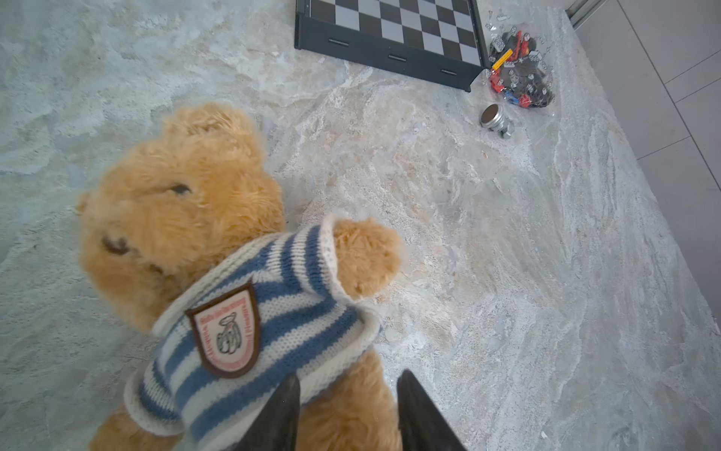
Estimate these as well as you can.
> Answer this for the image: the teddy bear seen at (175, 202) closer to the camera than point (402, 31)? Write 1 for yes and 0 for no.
1
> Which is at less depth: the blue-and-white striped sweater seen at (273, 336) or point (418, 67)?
That's the blue-and-white striped sweater seen at (273, 336).
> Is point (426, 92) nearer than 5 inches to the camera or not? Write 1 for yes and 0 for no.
0
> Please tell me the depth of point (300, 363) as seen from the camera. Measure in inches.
About 4.4 inches.
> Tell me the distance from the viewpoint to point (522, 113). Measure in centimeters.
Somewhere near 38.6 centimeters.
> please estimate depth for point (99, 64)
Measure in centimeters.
Roughly 23.1 centimeters.
